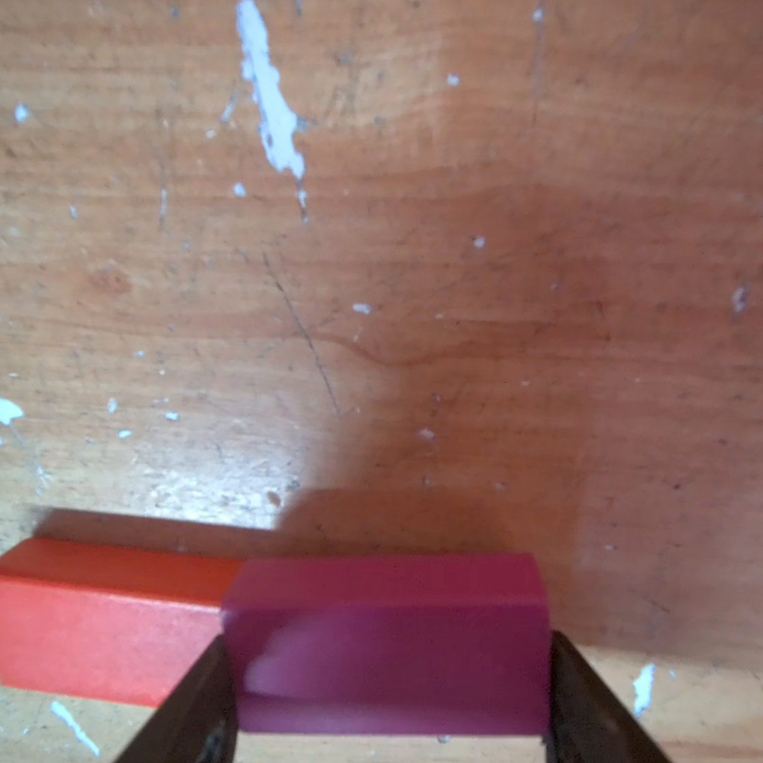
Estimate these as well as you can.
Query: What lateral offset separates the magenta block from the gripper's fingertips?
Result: 0.5 centimetres left
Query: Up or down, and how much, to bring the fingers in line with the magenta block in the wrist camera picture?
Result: 1.2 centimetres up
